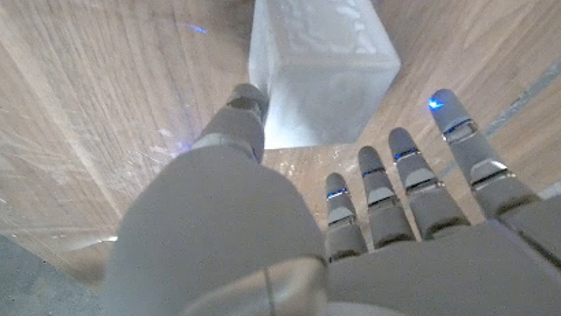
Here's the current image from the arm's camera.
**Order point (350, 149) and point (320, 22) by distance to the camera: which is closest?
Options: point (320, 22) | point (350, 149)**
point (320, 22)

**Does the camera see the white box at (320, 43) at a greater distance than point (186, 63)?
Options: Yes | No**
No

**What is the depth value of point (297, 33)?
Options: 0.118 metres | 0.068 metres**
0.118 metres

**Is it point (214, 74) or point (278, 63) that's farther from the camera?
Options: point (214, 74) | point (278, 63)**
point (214, 74)

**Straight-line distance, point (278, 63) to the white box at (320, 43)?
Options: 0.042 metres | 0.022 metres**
0.022 metres

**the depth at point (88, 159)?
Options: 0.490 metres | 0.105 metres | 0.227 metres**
0.227 metres

